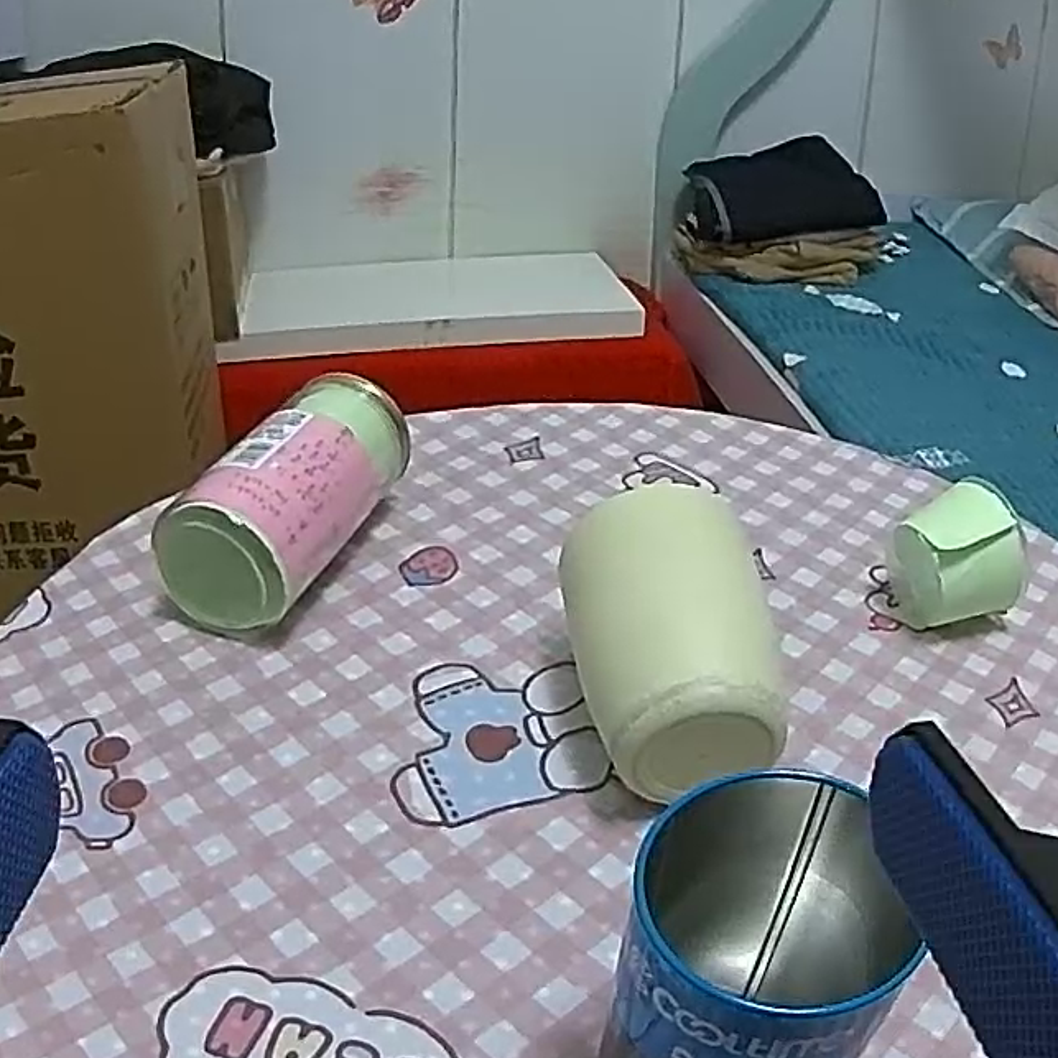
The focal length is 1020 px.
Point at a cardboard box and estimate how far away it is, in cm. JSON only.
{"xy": [7, 351], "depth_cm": 106.9}
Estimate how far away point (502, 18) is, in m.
1.645
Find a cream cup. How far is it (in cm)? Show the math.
Pixel: (673, 639)
Edge pixels: (574, 656), (767, 601)
Size in the image = √((767 − 574)² + (656 − 601)²) = 201 px
Actual size ≈ 7.2 cm
Depth = focal length × actual size ÷ size in the image = 1020 × 7.2 ÷ 201 = 36.5 cm
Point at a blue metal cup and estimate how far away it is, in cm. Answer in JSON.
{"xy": [747, 968], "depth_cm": 19.8}
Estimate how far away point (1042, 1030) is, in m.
0.065
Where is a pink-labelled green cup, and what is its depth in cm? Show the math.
Pixel: (278, 507)
Edge pixels: (235, 447), (333, 563)
Size in the image = √((333 − 235)² + (563 − 447)²) = 152 px
Actual size ≈ 6.6 cm
Depth = focal length × actual size ÷ size in the image = 1020 × 6.6 ÷ 152 = 44.3 cm
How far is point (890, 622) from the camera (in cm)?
43.6
